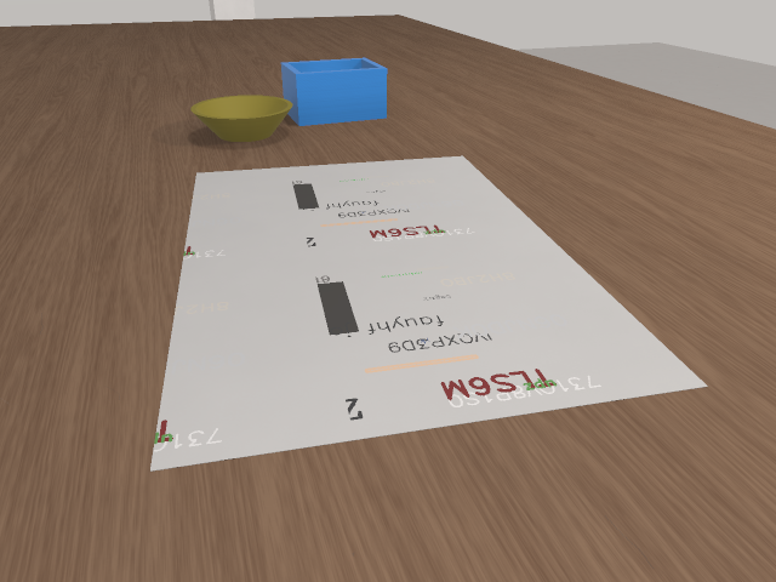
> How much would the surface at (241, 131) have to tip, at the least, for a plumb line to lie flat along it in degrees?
40
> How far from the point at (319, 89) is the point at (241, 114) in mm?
76
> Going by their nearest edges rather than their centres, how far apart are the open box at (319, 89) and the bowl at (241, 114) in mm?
9
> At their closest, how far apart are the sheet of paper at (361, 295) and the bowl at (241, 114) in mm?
59
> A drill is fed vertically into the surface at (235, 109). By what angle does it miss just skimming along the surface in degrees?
39
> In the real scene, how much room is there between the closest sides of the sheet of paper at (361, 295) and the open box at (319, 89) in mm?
116
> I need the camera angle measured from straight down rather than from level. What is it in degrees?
59
